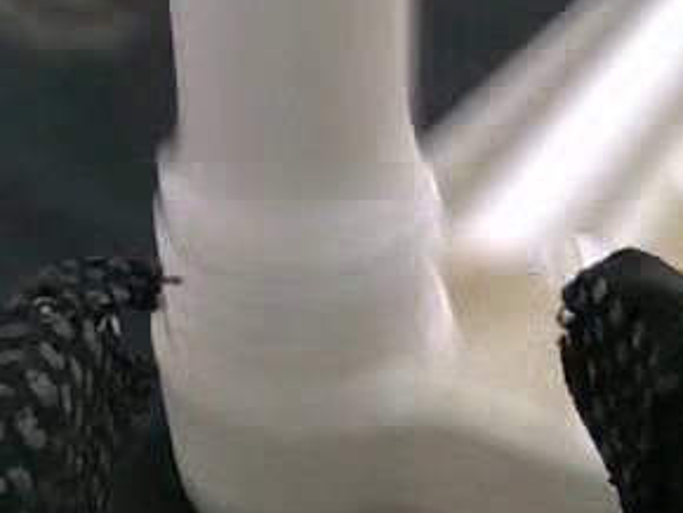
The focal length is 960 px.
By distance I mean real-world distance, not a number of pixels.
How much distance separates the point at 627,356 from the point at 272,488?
7.5 cm

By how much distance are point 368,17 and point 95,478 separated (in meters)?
0.068

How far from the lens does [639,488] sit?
8.7 centimetres

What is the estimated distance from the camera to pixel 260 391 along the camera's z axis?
14.2cm

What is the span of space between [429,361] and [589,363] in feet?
0.155

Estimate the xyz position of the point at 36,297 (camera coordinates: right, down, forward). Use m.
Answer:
(-0.028, 0.004, 0.084)

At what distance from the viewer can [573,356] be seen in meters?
0.102

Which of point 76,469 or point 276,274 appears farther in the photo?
point 276,274

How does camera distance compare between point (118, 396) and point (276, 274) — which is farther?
point (276, 274)

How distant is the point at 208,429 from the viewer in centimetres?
14.9

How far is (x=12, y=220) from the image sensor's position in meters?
0.238

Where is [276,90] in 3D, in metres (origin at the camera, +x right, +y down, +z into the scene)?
(-0.008, -0.021, 0.122)

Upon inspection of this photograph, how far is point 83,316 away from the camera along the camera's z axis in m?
0.085

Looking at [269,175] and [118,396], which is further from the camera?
[269,175]

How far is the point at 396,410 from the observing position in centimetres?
14.3

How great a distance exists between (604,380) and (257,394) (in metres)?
0.061

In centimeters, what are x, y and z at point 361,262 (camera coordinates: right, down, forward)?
(0.3, 0.1, 13.2)

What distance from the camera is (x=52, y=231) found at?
0.234 meters

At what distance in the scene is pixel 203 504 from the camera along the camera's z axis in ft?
0.517

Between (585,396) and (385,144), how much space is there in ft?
0.150

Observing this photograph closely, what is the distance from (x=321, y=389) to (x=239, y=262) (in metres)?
0.023
